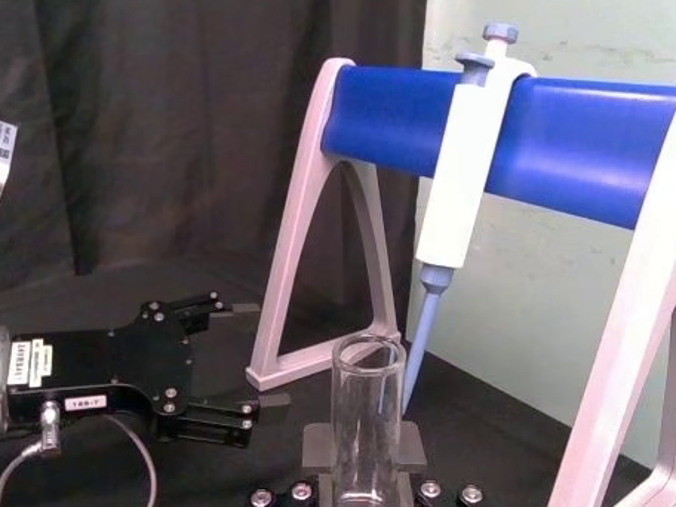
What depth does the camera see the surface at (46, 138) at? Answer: About 65.6 centimetres.
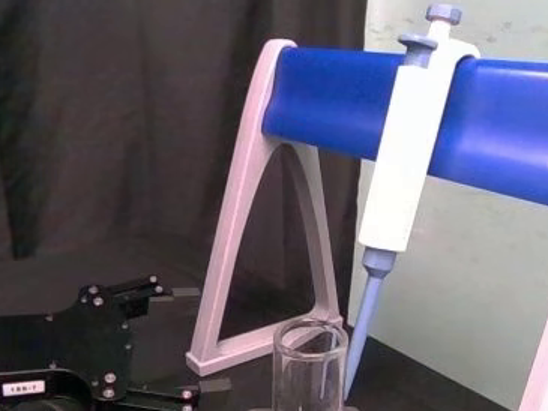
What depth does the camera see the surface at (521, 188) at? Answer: About 30.8 centimetres.
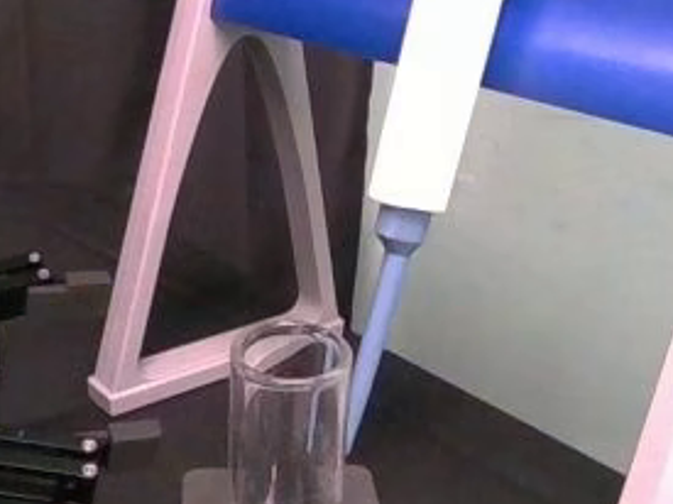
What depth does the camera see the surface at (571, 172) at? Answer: About 83.6 centimetres.
